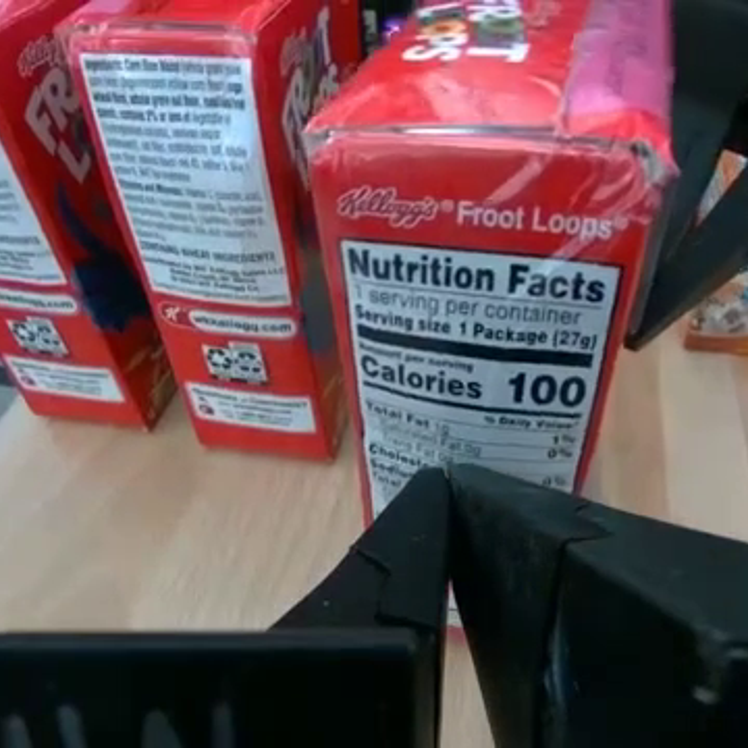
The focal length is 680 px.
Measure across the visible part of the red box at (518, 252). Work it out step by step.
Physical span ≈ 4.5 cm
Endpoints: (326, 265), (643, 245)
Span in pixels = sqrt((643 - 326)^2 + (265 - 245)^2) = 318 px
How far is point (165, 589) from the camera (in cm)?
17.9
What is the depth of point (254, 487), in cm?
20.0
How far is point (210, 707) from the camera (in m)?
0.04
